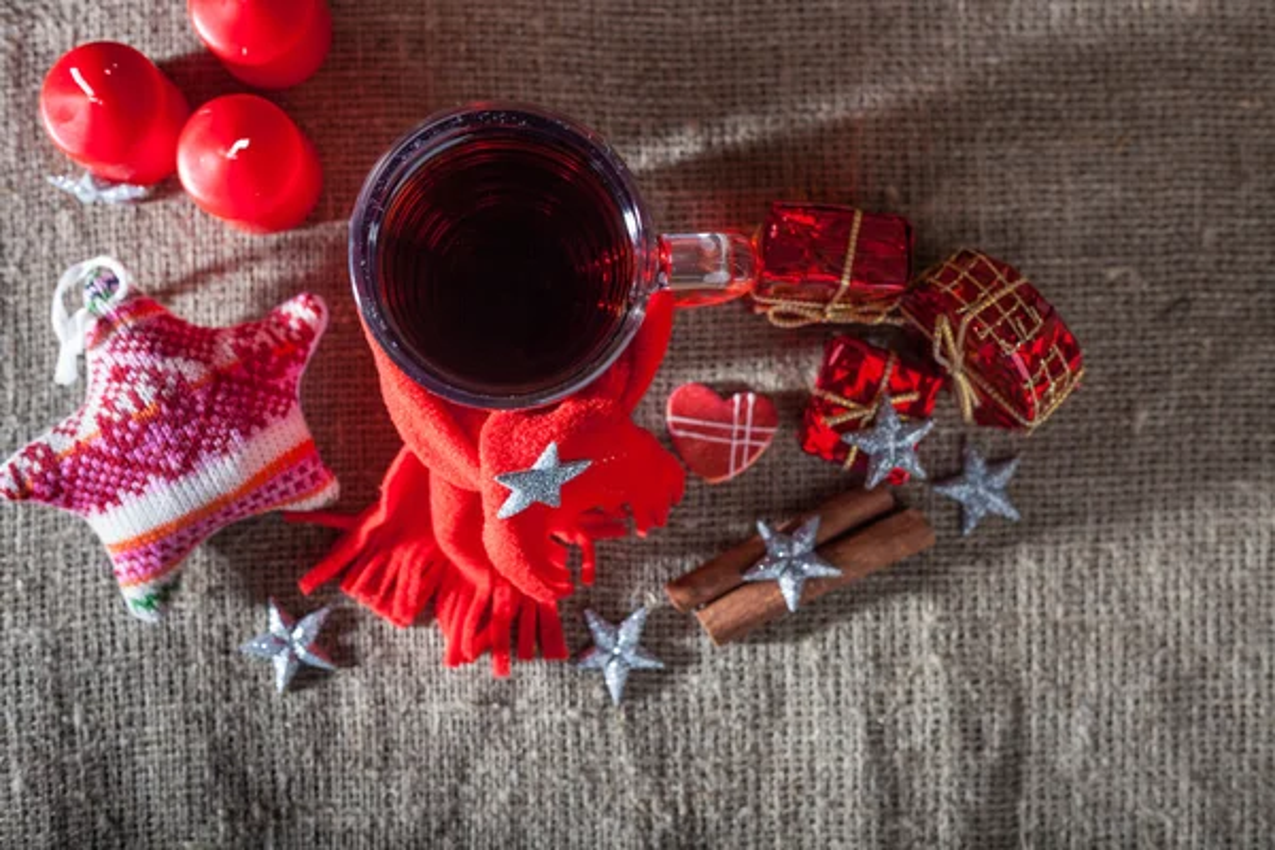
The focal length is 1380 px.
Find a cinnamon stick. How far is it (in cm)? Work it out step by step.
Pixel: (838, 555)
Edges: (704, 630), (927, 523)
Size in the image = √((927 − 704)² + (630 − 523)²) = 247 px
Actual size ≈ 7.8 cm
Distance from the camera = focal length × actual size ÷ size in the image = 1380 × 7.8 ÷ 247 = 43.6 cm
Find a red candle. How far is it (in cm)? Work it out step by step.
Pixel: (113, 113)
Edges: (58, 62), (175, 166)
Size in the image = √((175 − 58)² + (166 − 62)²) = 157 px
Actual size ≈ 4.5 cm
Distance from the camera = focal length × actual size ÷ size in the image = 1380 × 4.5 ÷ 157 = 39.6 cm
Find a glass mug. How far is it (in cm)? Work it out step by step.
Pixel: (517, 258)
Edges: (351, 241), (751, 275)
Size in the image = √((751 − 351)² + (275 − 241)²) = 401 px
Actual size ≈ 10.6 cm
Distance from the camera = focal length × actual size ÷ size in the image = 1380 × 10.6 ÷ 401 = 36.5 cm
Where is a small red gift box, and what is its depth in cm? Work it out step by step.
Pixel: (995, 341)
Edges: (933, 266), (1052, 411)
Size in the image = √((1052 − 933)² + (411 − 266)²) = 188 px
Actual size ≈ 5.6 cm
Distance from the camera = focal length × actual size ÷ size in the image = 1380 × 5.6 ÷ 188 = 41.1 cm
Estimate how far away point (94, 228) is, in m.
0.44
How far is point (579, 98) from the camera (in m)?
0.44
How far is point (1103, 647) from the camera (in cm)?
44.9
